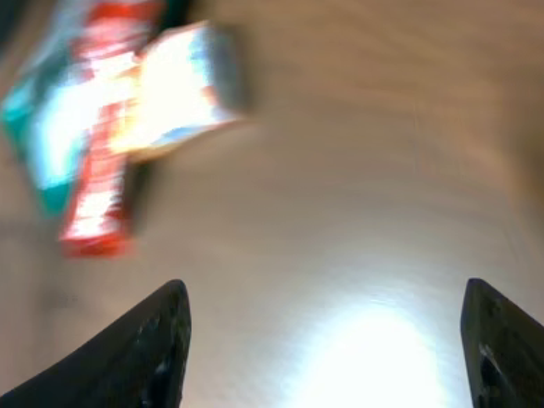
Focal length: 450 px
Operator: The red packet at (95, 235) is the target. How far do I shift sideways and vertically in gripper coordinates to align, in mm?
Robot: Left 132 mm, then down 78 mm.
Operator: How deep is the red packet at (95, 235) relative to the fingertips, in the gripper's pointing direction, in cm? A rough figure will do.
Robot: ~14 cm.
